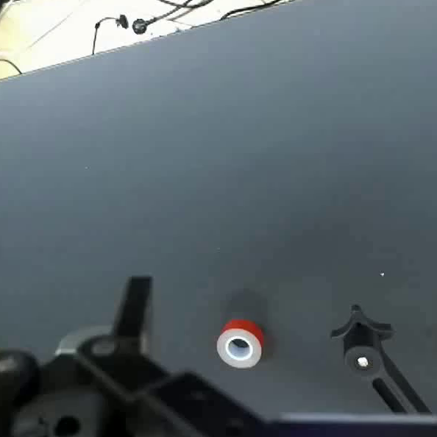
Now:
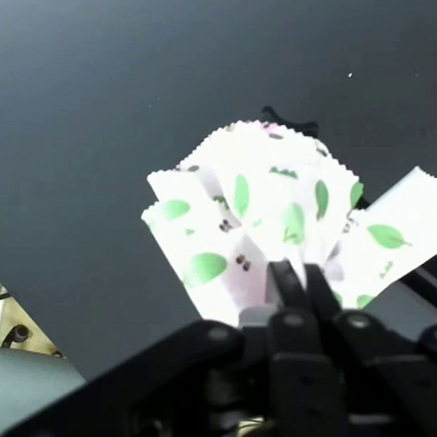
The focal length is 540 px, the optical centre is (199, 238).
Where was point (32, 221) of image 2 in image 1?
[62, 318]
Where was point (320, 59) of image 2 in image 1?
[364, 255]
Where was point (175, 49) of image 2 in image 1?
[249, 215]
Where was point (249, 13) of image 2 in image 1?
[318, 207]
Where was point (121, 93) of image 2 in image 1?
[190, 235]
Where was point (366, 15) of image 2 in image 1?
[408, 234]
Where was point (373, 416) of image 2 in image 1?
on the gripper
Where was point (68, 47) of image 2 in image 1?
[159, 188]
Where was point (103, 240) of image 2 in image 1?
hidden
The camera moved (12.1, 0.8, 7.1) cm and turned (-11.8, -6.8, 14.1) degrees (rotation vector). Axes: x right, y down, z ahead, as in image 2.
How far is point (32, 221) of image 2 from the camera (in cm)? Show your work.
Same point in image 1: (62, 318)
Lens distortion: small
Corrected for the turn = (62, 318) rotated by (11.8, 6.8, -14.1) degrees = (139, 229)
Shift in x = 139 − 32 = 107 px
Pixels from centre = 139 − 199 = -60 px
Depth = (focal length × move right − pixels from centre × move ahead) ÷ shift = (540 × 12.1 − (-60) × 7.1) ÷ 107 = (6534 − (-426)) ÷ 107 = 6960 ÷ 107 = 65.0 cm
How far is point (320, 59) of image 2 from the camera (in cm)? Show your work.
Same point in image 1: (364, 255)
Lens distortion: small
Corrected for the turn = (364, 255) rotated by (11.8, 6.8, -14.1) degrees = (426, 90)
Shift in x = 426 − 320 = 106 px
Pixels from centre = 426 − 199 = 227 px
Depth = (focal length × move right − pixels from centre × move ahead) ÷ shift = (540 × 12.1 − 227 × 7.1) ÷ 106 = (6534 − 1611.7) ÷ 106 = 4922.3 ÷ 106 = 46.4 cm
